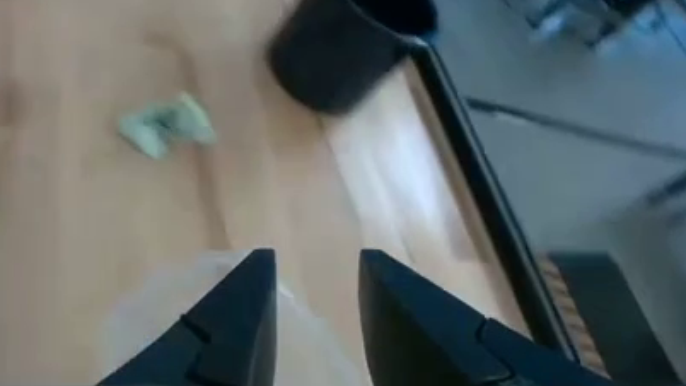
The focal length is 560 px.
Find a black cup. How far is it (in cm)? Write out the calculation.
Pixel: (342, 35)
Edge pixels: (299, 2), (398, 60)
Span in pixels = √((398 − 299)² + (60 − 2)²) = 115 px
Physical span ≈ 7.6 cm
Depth = focal length × physical span ÷ span in pixels = 560 × 7.6 ÷ 115 = 37.0 cm
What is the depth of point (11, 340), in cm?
23.1
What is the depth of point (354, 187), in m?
0.39
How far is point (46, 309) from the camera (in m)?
0.24
